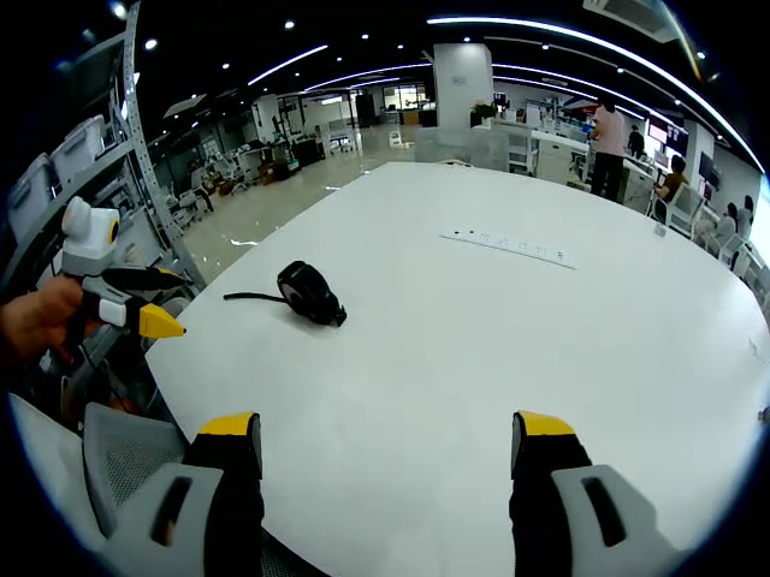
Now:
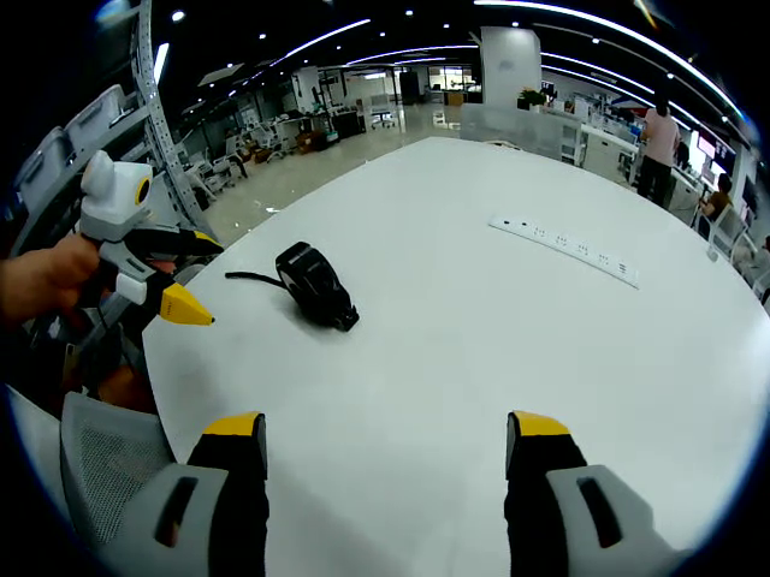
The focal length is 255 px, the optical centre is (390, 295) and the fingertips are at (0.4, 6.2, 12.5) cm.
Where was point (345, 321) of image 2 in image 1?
[337, 319]
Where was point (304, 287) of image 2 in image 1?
[304, 295]
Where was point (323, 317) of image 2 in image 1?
[320, 318]
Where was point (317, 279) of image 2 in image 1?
[314, 287]
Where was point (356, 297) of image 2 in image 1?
[342, 301]
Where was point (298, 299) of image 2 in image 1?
[297, 309]
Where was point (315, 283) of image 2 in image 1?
[313, 290]
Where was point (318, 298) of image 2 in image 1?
[315, 302]
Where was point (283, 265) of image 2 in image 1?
[285, 279]
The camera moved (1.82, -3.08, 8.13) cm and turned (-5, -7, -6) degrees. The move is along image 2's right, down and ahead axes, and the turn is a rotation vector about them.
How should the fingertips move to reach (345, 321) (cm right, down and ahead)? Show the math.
Match in image 1: (337, 319)
Lens distortion: small
Corrected for the turn = (337, 319) rotated by (5, 7, 6) degrees = (368, 293)
Shift in y = 293 − 321 = -28 px
Pixels from centre = 293 − 295 = -2 px
Depth = (focal length × move down − pixels from centre × move ahead) / shift = (255 × (-3.08) − (-2) × 8.13) / (-28) = (-785.4 − (-16.26)) / (-28) = -769.14 / (-28) = 27.5 cm
Right of the camera = (x − centre x) × depth / focal length = (345 − 390) × 27.5 / 255 = -4.9 cm
Down from the camera = (y − centre y) × depth / focal length = (321 − 295) × 27.5 / 255 = 2.8 cm
From the fingertips = (right, down, depth) − fingertips = (-4.9, 2.8, 27.5) − (0.4, 6.2, 12.5) = (-5.3, -3.4, 15.0) cm
Is that point where the fingertips would close? no
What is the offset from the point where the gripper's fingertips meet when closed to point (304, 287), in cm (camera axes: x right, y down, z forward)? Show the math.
Match in image 1: (304, 295)
Lens distortion: small
Corrected for the turn = (304, 295) rotated by (5, 7, 6) degrees = (339, 266)
Shift in x = 339 − 304 = 35 px
Pixels from centre = 339 − 390 = -51 px
Depth = (focal length × move right − pixels from centre × move ahead) / shift = (255 × 1.82 − (-51) × 8.13) / 35 = (464.1 − (-414.63)) / 35 = 878.73 / 35 = 25.1 cm
Right of the camera ≈ -8.8 cm
Down from the camera ≈ -0.8 cm
From the fingertips = (right, down, depth) − fingertips = (-8.8, -0.8, 25.1) − (0.4, 6.2, 12.5) = (-9.2, -7.0, 12.6) cm
Is that point where the fingertips would close? no
